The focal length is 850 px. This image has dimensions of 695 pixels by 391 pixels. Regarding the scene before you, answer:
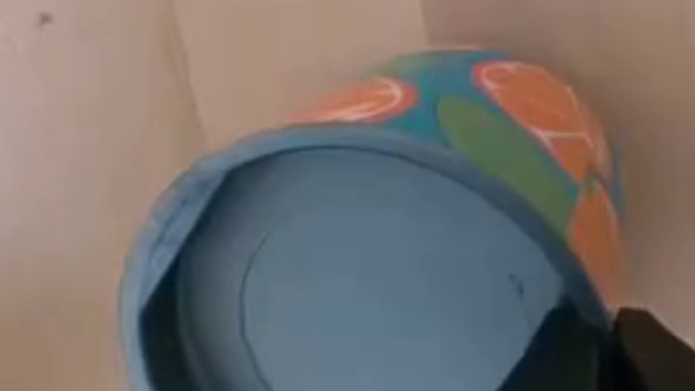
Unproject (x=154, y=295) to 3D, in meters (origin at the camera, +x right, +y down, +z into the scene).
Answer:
(-0.025, 0.013, 0.119)

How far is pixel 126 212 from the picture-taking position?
0.182 m

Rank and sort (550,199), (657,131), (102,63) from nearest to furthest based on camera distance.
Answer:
(550,199), (657,131), (102,63)

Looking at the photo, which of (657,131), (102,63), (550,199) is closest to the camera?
(550,199)

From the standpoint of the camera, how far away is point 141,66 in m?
0.174

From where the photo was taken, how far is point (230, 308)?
121 mm

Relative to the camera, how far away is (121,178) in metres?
0.181

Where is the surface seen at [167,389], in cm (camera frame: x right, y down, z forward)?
(-2.4, 2.7, 12.2)

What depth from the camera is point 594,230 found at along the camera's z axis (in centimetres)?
11.2

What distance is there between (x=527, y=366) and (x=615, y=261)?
41mm

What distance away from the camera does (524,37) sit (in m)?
0.153

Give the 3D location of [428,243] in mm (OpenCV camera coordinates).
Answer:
(11, 6, 110)

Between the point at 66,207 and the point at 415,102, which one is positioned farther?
the point at 66,207

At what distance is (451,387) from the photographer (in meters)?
0.115

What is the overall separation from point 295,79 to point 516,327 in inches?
3.01

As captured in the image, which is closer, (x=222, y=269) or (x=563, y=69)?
(x=222, y=269)

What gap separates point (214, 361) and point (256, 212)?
0.077ft

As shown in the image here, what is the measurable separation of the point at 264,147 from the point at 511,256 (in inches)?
1.32

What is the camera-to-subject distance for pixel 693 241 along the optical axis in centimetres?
15.3

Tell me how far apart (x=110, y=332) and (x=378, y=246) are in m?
0.096

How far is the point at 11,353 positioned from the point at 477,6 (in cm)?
12.4

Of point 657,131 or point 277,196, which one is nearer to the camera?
point 277,196

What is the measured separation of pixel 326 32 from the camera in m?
0.163
